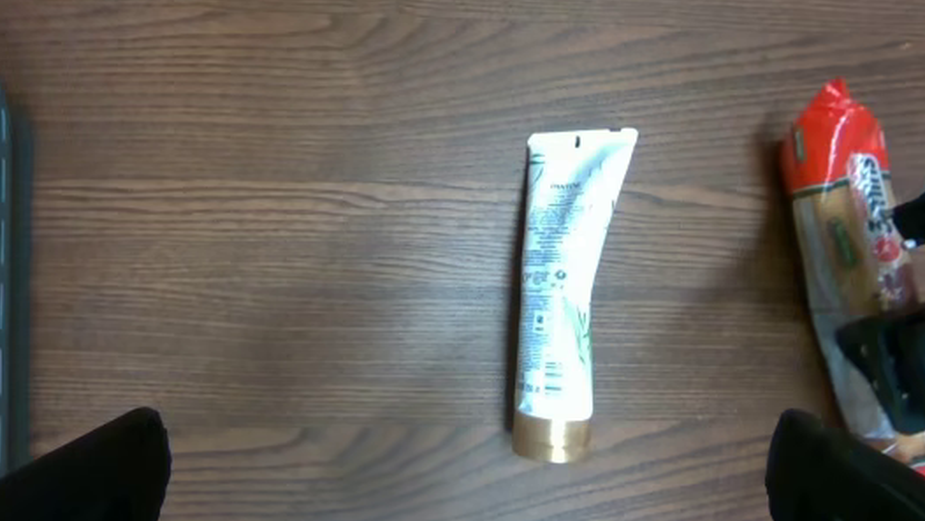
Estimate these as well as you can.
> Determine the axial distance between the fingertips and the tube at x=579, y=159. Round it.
About 29 centimetres.
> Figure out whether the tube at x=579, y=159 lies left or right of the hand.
Right, that's it.
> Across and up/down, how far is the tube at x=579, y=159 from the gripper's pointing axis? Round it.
Go 8 centimetres right and 5 centimetres down.
